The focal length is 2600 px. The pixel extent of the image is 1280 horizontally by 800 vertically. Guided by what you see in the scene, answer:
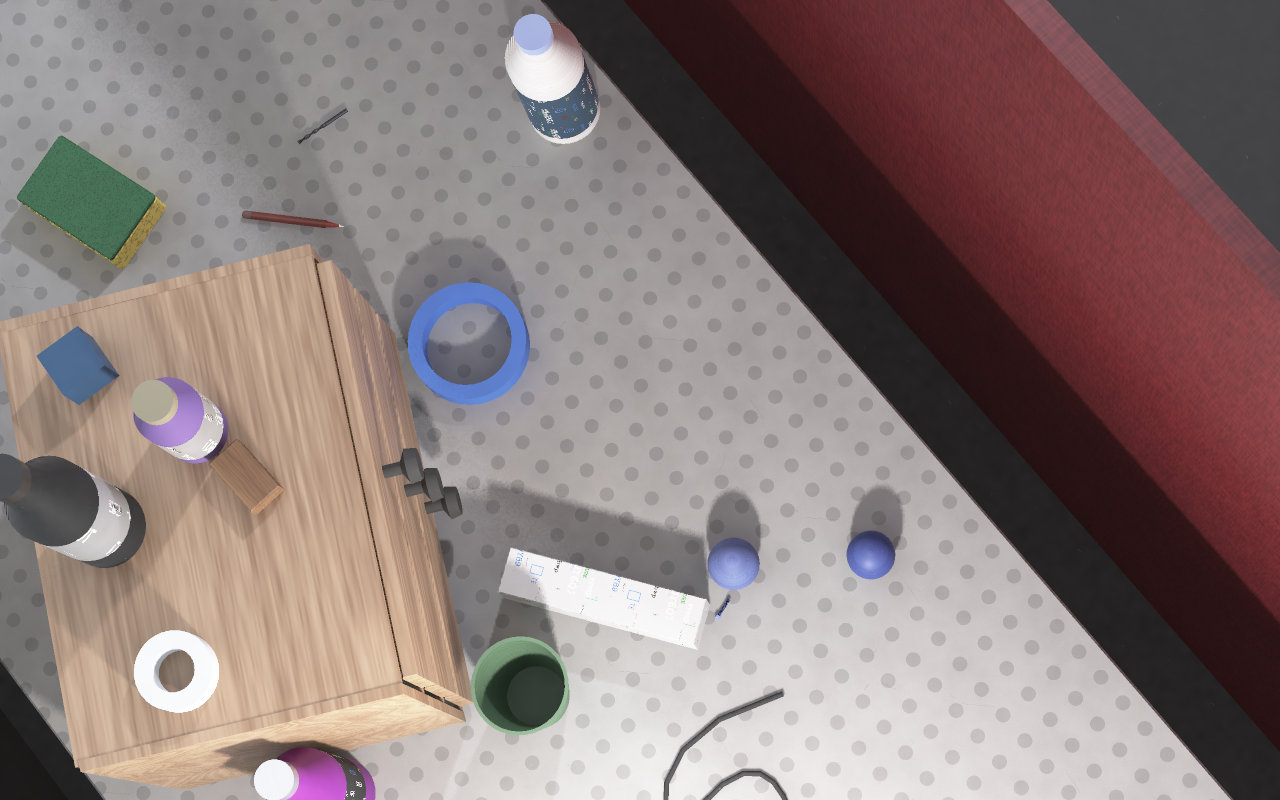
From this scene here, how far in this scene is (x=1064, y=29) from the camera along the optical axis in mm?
1604

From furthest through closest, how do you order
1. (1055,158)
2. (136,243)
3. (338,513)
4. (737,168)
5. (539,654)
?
(737,168), (136,243), (539,654), (338,513), (1055,158)

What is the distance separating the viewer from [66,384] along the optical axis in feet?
6.266

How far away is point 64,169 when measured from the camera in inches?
87.99

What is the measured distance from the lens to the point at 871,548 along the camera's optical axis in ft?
6.897

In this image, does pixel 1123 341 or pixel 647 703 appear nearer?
pixel 1123 341

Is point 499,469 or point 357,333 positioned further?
point 499,469

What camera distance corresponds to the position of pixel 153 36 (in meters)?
2.292

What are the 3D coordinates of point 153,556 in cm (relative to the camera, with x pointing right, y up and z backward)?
(-35.8, -11.5, -191.7)

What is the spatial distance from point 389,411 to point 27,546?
37.2 centimetres

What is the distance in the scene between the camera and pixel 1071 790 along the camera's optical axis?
6.852 feet

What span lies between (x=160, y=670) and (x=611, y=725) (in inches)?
16.08

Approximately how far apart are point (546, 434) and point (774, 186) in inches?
29.42

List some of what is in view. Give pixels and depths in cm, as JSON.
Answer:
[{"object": "sponge", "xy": [91, 202], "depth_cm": 222.7}, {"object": "block", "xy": [246, 476], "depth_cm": 190.4}]

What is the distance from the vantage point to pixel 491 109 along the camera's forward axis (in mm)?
2248

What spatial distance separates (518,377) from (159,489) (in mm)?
379

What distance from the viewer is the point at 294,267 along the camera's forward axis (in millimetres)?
1949

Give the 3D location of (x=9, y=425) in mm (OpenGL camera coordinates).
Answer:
(-542, -22, -2236)
